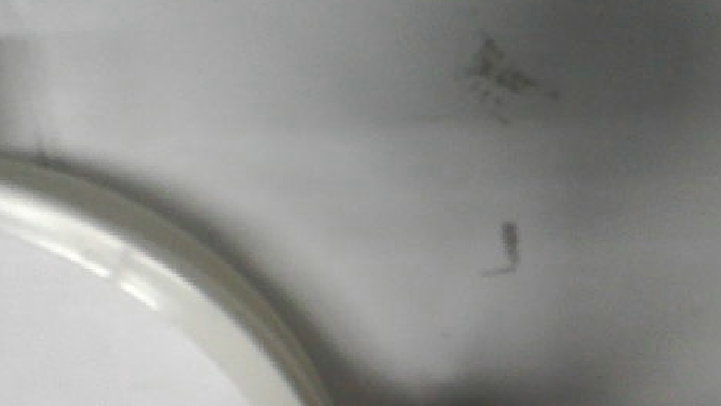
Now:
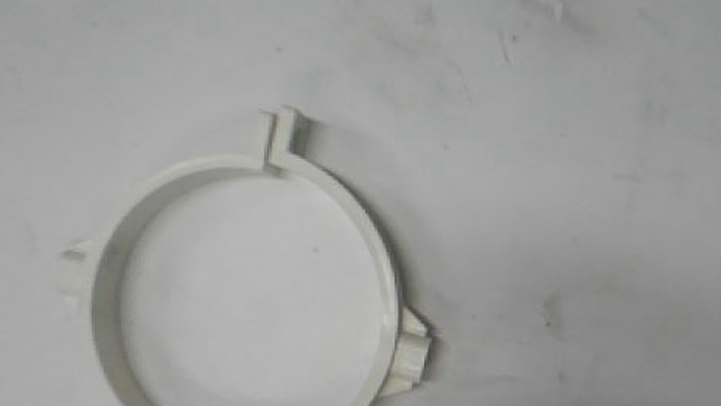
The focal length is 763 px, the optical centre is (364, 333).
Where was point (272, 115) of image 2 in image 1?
out of view
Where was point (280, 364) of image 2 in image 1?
out of view
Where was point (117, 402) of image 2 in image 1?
out of view
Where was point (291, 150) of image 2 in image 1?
out of view
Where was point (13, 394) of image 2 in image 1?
out of view
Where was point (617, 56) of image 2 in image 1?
out of view
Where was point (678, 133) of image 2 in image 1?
out of view
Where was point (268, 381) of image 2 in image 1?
out of view
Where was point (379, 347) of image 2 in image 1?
out of view
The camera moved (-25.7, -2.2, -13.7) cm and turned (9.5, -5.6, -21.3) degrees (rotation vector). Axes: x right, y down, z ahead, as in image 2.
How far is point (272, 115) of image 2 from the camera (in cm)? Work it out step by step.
Match in image 1: out of view, so can't triangulate
Depth by eye ≈ 29.0 cm
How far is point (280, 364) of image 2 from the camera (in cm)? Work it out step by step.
Match in image 1: out of view, so can't triangulate
Depth by eye ≈ 30.6 cm
